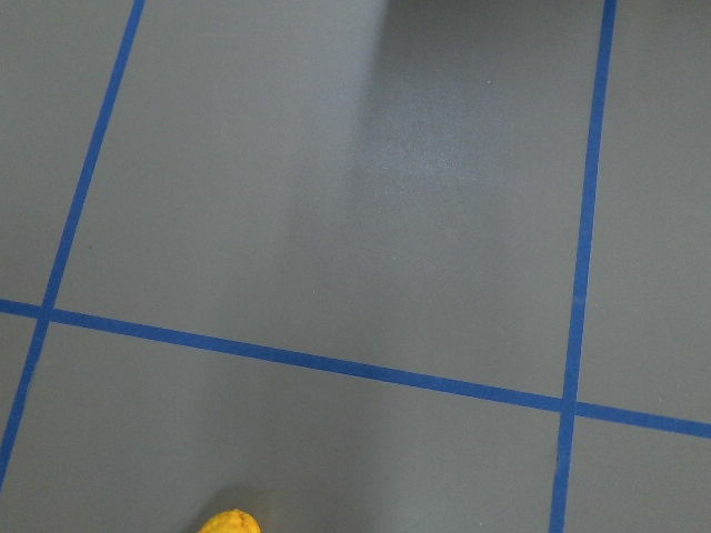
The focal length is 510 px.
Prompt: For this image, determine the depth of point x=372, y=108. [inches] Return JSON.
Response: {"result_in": 16.6}

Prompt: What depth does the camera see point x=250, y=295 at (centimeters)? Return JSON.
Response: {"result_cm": 39.7}

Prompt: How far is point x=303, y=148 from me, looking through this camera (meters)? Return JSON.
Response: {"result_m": 0.417}

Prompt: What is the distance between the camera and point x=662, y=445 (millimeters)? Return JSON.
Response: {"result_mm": 370}

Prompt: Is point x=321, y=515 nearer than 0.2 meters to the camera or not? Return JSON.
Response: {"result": false}

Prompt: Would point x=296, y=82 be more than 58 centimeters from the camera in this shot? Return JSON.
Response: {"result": false}

